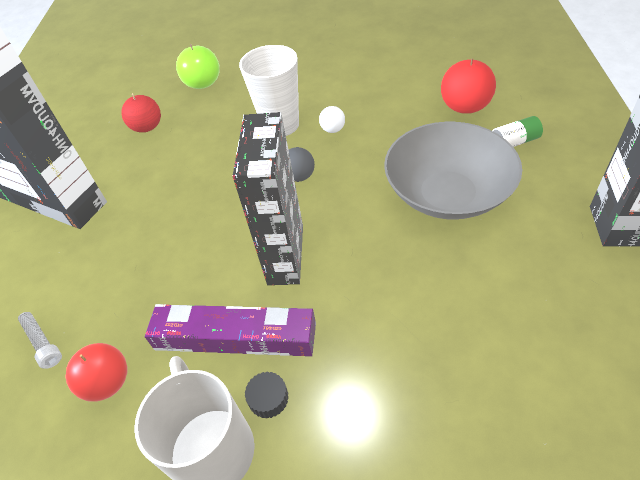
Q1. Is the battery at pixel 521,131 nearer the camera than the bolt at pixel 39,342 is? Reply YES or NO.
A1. NO

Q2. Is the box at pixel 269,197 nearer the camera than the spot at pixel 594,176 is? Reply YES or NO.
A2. YES

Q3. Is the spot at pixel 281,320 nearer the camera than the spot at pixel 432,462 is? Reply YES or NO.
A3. NO

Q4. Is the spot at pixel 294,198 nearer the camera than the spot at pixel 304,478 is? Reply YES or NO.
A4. NO

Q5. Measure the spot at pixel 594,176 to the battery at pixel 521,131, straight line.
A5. 11.2 cm

